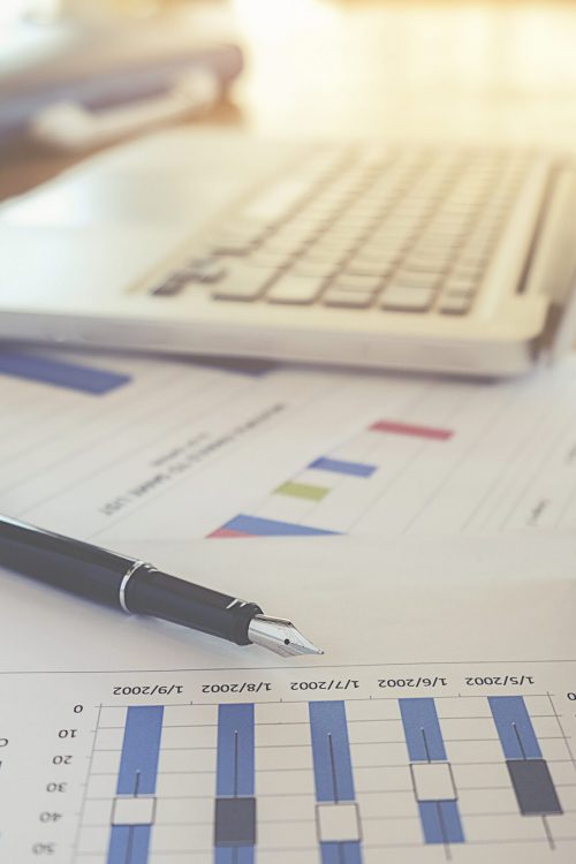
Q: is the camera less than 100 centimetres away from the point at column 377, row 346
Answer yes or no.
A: yes
